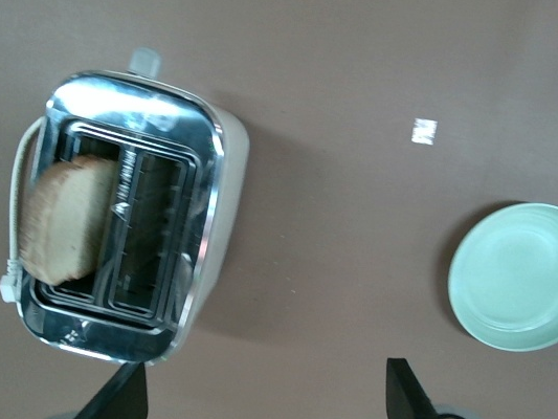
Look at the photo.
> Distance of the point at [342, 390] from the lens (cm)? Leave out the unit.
56
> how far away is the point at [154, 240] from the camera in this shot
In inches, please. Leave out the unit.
14
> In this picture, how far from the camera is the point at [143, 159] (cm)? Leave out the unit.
34
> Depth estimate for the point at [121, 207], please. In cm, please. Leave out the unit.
34
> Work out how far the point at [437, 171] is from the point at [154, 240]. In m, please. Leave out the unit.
0.35
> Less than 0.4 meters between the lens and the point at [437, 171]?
No.
